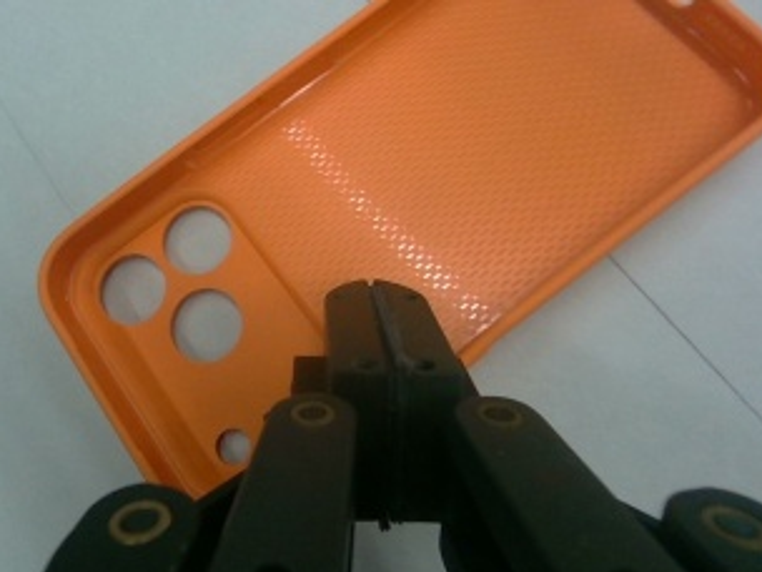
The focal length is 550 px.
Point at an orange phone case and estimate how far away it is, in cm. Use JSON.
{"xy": [482, 131], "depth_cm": 12.3}
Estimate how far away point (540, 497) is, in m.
0.056
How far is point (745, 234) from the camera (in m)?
0.112
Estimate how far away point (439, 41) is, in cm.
12.7
